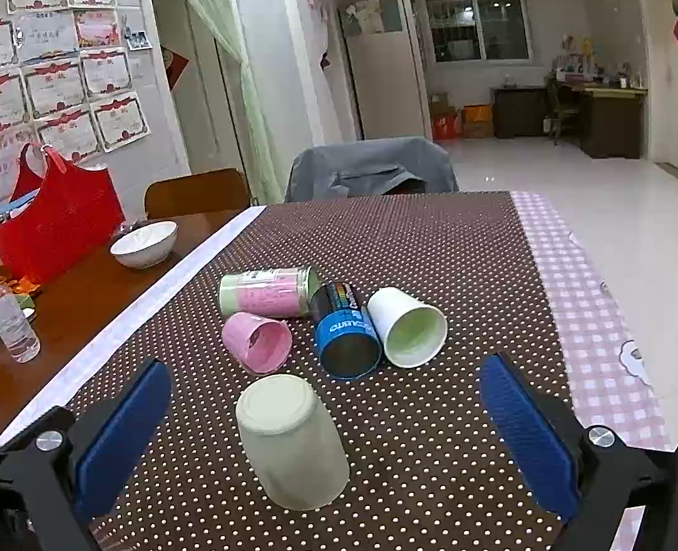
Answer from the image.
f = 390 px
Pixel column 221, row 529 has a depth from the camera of 26.5 cm.
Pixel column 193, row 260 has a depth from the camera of 75.8 cm.
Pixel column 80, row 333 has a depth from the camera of 57.8 cm.
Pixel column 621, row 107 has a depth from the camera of 278.8 cm.
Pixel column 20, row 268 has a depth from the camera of 77.6 cm.
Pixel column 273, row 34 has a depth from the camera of 215.1 cm.
